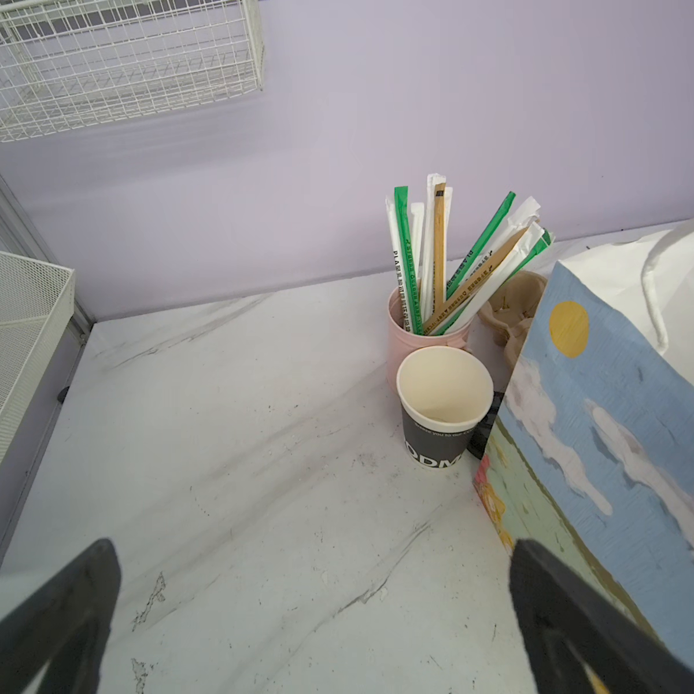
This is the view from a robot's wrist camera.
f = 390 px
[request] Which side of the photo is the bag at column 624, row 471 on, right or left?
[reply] right
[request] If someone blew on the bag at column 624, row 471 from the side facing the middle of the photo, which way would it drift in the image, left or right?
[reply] right
